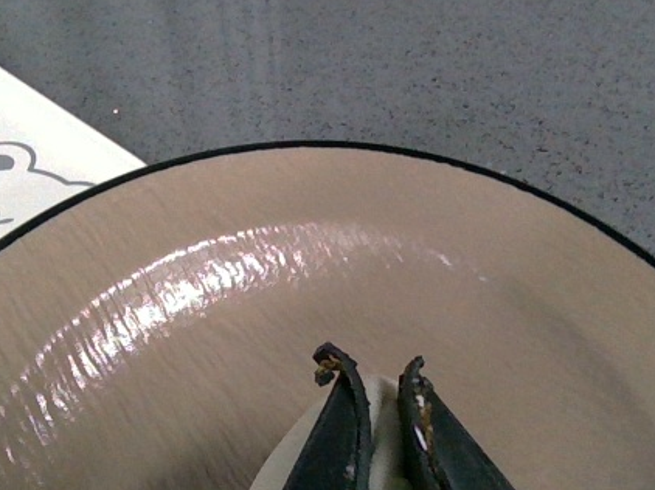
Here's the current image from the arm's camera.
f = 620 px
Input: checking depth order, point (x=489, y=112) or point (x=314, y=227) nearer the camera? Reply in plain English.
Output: I'd say point (x=314, y=227).
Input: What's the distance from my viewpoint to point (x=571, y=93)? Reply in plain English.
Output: 326 mm or so.
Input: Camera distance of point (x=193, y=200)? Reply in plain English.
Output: The depth is 192 mm.
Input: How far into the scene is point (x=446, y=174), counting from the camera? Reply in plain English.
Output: Around 197 mm.
